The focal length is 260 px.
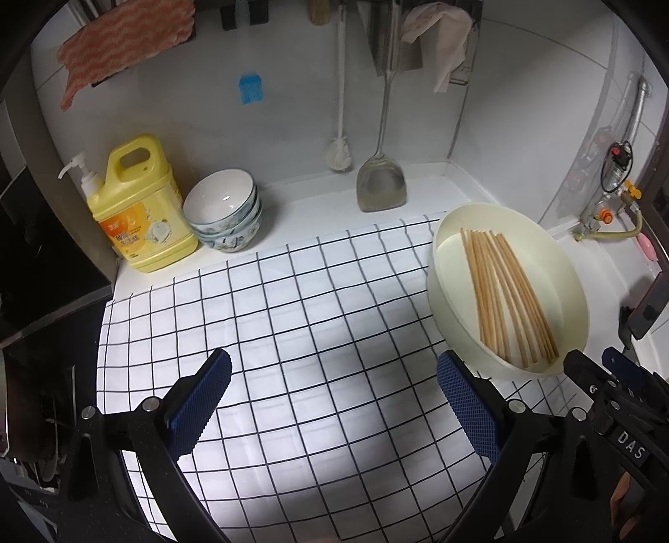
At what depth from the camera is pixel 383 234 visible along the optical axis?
39.6 cm

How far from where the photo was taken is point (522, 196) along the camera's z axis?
364 mm

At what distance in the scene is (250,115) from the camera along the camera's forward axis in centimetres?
31.4

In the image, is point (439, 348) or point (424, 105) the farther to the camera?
point (424, 105)

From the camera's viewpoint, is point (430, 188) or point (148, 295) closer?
point (148, 295)

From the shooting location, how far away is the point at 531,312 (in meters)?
0.305

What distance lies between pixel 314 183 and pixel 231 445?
1.438 feet

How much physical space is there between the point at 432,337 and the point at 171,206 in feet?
1.337

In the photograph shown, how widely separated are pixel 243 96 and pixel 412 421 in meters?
0.437

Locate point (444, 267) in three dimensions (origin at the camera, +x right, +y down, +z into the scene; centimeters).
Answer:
(16.1, -1.7, 35.1)

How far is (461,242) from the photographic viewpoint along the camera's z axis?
1.241 ft

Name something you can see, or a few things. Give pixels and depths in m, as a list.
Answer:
- grid cloth (292, 316): 0.331 m
- yellow detergent jug (139, 209): 0.271 m
- metal spatula (382, 179): 0.397 m
- basin (451, 305): 0.253 m
- brush (339, 149): 0.401 m

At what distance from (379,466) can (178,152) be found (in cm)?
50.5

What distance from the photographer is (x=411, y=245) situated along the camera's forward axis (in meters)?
0.396

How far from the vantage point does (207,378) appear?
0.084 m

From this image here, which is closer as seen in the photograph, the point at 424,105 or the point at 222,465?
the point at 222,465

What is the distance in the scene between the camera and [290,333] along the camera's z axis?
317 millimetres

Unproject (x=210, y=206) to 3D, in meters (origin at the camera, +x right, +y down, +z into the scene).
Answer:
(-0.190, -0.111, 0.349)
